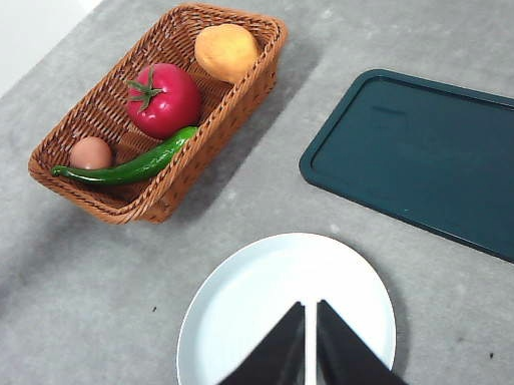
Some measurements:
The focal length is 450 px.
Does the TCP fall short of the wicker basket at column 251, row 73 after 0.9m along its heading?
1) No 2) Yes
1)

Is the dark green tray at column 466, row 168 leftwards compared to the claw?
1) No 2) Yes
1)

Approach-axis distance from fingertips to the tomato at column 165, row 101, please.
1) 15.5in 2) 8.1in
1)

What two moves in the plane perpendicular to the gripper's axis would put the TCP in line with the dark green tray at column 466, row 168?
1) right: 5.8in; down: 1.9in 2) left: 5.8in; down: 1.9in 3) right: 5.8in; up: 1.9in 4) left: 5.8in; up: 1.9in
1)

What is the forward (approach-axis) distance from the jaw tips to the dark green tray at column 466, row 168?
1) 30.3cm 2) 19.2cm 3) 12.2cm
1)

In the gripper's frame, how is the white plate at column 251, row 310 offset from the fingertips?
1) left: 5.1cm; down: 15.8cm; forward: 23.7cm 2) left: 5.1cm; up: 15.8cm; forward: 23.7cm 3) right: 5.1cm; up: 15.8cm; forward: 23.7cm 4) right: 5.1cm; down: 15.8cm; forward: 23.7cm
1)

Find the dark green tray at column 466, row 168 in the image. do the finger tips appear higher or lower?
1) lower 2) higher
1)

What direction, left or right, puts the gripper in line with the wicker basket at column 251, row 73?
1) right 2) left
2)

